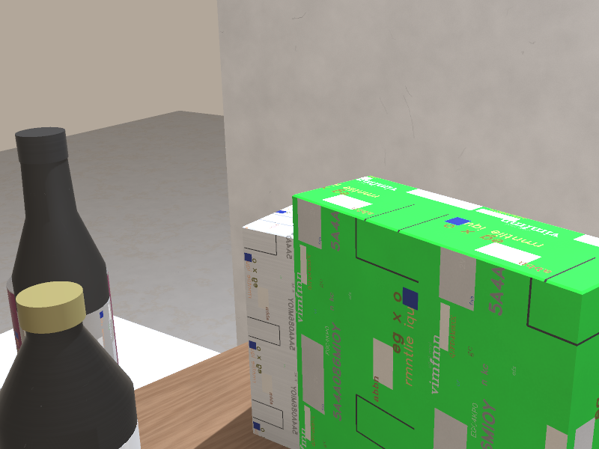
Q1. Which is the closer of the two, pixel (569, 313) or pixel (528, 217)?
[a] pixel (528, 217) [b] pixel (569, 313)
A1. b

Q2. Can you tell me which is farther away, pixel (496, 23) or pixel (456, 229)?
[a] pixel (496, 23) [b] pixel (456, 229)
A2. a

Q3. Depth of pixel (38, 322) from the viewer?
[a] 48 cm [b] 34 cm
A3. b

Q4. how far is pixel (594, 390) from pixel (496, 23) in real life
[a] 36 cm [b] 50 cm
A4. b

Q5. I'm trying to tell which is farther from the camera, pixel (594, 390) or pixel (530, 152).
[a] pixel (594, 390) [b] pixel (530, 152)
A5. b

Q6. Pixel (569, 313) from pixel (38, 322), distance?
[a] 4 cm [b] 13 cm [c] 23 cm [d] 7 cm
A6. c

